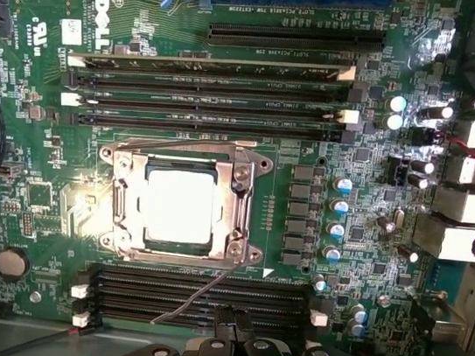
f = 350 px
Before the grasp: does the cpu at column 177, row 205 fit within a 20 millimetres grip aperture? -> No.
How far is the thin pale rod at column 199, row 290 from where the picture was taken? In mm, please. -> 199 millimetres or so.
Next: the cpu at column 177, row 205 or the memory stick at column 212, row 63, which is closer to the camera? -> The memory stick is in front.
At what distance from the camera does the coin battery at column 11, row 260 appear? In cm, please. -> Depth: 22.6 centimetres.
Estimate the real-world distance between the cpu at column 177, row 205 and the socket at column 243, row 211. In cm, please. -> About 3.9 centimetres, straight-line.
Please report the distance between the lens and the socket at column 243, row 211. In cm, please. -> It's 20.0 centimetres away.
